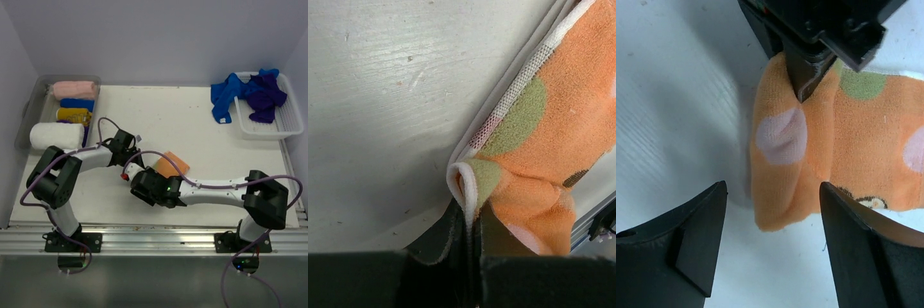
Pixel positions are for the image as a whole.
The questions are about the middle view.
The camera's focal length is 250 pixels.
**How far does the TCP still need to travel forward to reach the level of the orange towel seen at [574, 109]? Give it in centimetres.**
Around 4.0 cm to go.

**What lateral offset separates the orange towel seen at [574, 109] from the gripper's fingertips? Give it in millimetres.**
I'd say 60 mm right.

